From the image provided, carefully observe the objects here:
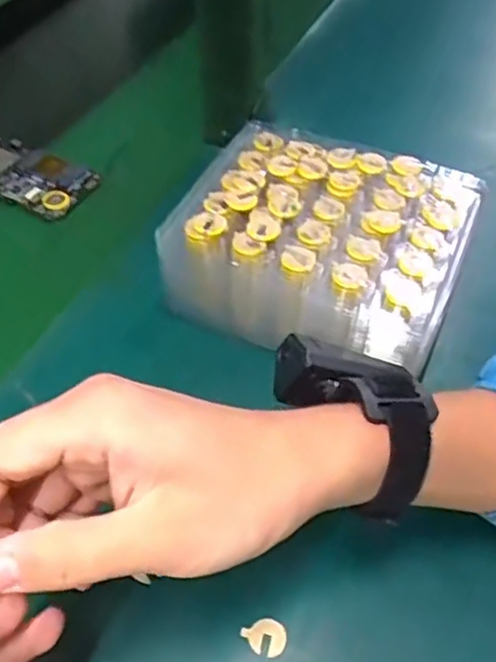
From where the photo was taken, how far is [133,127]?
59.4 centimetres

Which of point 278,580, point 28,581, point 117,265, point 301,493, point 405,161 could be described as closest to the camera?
point 28,581

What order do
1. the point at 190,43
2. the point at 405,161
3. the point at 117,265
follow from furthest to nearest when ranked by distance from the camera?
the point at 190,43
the point at 117,265
the point at 405,161

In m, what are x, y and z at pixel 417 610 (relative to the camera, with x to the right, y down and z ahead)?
(0.085, 0.140, 0.311)

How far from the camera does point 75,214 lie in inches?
20.41

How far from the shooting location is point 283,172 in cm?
41.9

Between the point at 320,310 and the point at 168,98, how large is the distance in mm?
288

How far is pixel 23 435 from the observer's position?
22.0 centimetres

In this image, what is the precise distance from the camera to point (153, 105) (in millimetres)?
575

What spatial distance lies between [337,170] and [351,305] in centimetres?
10.9

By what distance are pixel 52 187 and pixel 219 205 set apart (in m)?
0.200

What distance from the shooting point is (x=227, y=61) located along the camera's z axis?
50.4 cm

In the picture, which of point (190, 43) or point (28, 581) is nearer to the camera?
point (28, 581)

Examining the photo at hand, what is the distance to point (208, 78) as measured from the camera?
508 millimetres

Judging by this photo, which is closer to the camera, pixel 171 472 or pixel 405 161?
pixel 171 472

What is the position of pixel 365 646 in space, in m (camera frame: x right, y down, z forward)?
(0.057, 0.153, 0.300)

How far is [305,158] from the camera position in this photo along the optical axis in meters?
0.429

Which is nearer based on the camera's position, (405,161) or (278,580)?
(278,580)

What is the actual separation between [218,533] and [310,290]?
0.173 metres

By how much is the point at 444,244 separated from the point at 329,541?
0.185 metres

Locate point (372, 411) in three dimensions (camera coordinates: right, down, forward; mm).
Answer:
(52, 34, 267)

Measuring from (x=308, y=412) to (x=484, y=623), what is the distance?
0.482ft

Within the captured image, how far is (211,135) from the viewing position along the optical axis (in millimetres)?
533
